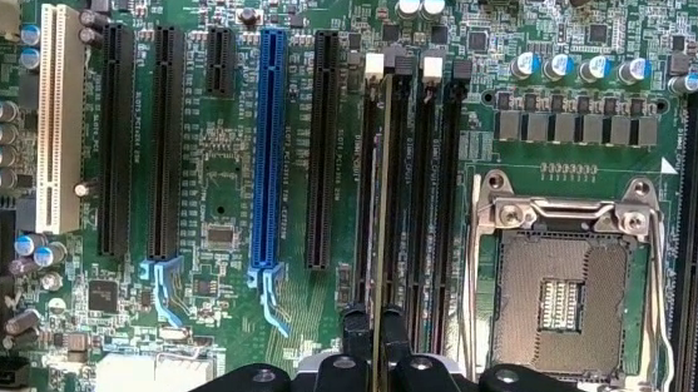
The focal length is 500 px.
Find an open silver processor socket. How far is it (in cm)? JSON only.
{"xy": [565, 287], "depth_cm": 19.2}
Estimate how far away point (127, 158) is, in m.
0.20
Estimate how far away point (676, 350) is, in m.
0.19
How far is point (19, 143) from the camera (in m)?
0.20
